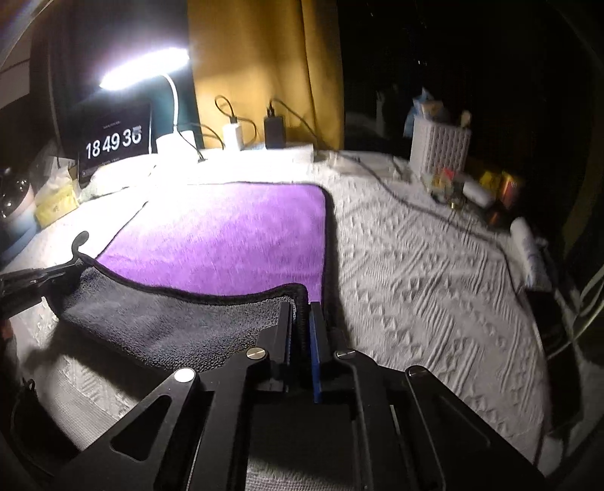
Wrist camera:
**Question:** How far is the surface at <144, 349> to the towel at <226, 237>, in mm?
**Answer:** Looks like 152mm.

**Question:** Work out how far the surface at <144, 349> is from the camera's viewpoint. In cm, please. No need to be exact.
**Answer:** Approximately 13cm.

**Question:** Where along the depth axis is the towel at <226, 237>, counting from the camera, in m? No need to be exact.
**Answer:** 0.25m or so.

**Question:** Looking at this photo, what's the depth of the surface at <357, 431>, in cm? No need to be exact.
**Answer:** Roughly 5cm from the viewpoint.

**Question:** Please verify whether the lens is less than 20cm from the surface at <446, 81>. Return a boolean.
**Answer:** False

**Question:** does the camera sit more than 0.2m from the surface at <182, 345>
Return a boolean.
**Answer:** False

